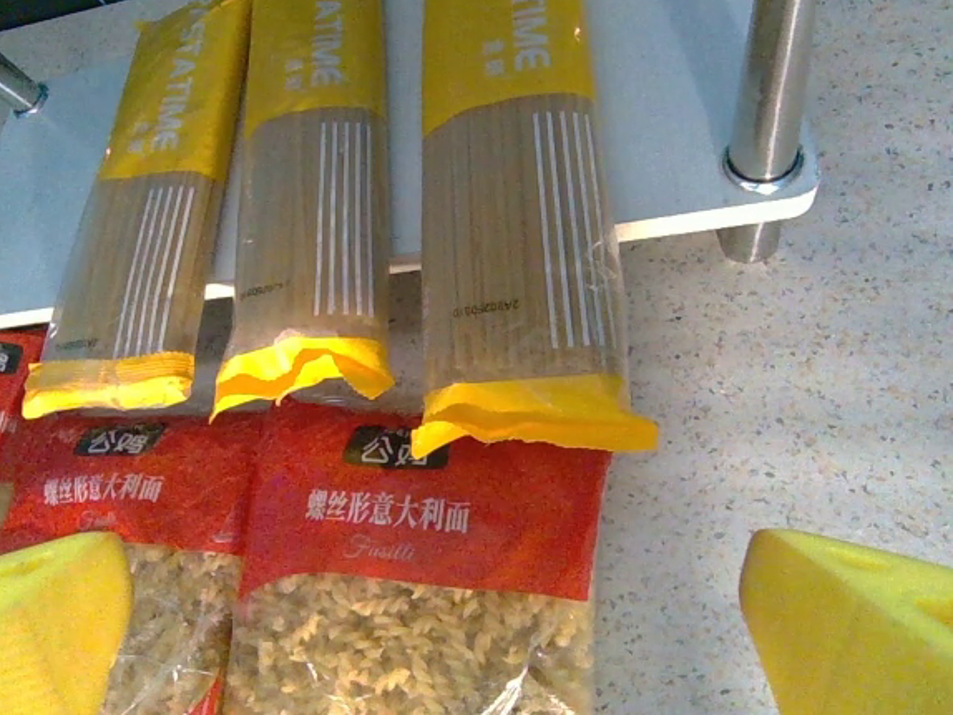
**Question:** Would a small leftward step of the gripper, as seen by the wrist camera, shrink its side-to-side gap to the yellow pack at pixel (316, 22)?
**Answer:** yes

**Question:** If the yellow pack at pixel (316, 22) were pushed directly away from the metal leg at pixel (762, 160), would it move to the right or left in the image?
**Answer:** left

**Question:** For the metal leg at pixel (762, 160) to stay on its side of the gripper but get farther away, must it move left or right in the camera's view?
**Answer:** right

